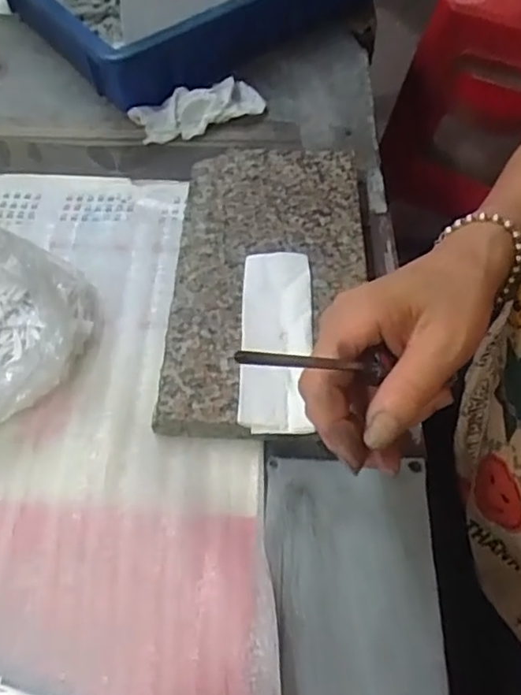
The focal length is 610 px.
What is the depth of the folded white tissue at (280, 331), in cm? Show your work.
Edge pixels: (276, 252), (275, 434)
Physical size ≈ 11.6 cm
Size in the image = √((276 - 275)² + (434 - 252)²) = 182 px
Depth = focal length × physical size / size in the image = 610 × 11.6 / 182 = 38.9 cm
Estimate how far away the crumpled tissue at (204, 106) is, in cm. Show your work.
Edge pixels: (143, 143), (265, 100)
Physical size ≈ 11.7 cm
Size in the image = √((265 - 143)² + (143 - 100)²) = 129 px
Depth = focal length × physical size / size in the image = 610 × 11.7 / 129 = 55.3 cm
